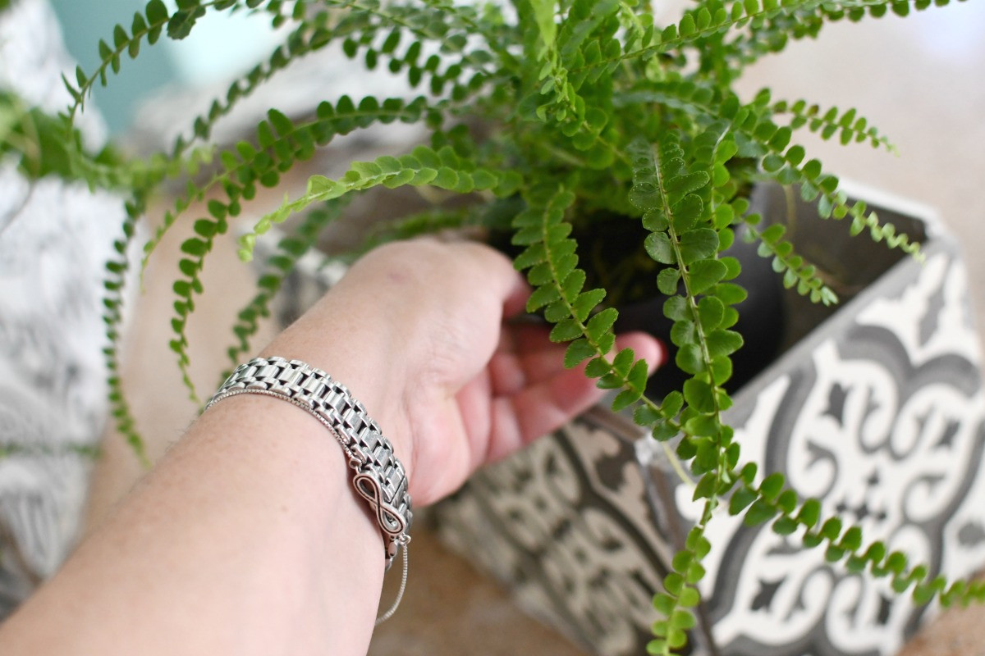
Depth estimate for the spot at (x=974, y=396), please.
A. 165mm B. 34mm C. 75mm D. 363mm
D
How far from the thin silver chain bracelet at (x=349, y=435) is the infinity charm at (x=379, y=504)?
20mm.
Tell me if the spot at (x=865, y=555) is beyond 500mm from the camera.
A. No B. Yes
A
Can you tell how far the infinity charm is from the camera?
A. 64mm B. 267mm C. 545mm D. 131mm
B
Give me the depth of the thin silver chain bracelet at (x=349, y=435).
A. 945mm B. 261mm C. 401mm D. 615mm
B
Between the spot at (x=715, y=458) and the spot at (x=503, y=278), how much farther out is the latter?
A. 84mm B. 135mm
A
